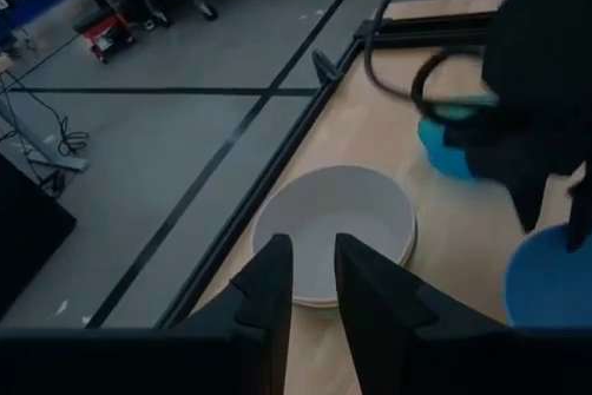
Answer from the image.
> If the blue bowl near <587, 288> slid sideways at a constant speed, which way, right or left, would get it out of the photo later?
left
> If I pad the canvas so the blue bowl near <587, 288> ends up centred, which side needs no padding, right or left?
left
